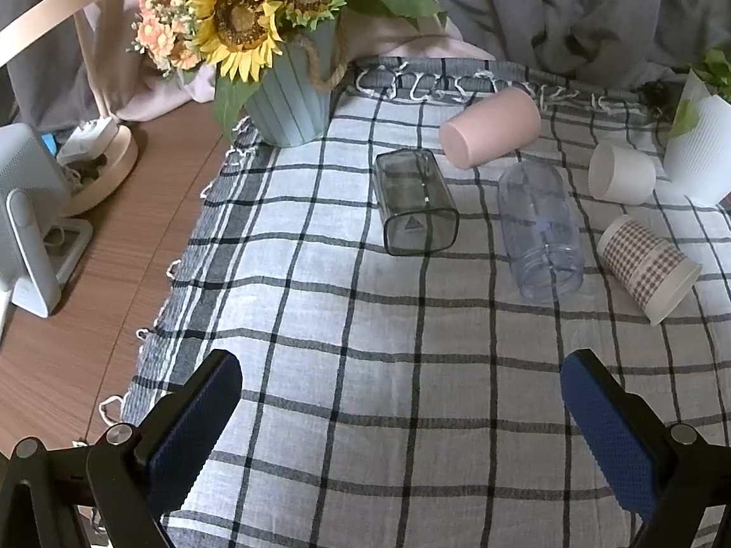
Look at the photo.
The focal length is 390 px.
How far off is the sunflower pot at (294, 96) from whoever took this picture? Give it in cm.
It's roughly 40.2 cm from the lens.
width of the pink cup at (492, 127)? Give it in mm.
About 68 mm across.
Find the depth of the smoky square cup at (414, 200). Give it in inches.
I'd say 12.9 in.
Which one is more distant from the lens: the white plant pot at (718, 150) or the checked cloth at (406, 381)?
The white plant pot is the farther one.
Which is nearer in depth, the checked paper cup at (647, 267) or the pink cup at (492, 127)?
The checked paper cup is nearer.
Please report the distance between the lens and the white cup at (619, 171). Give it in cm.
Maybe 36.0 cm.
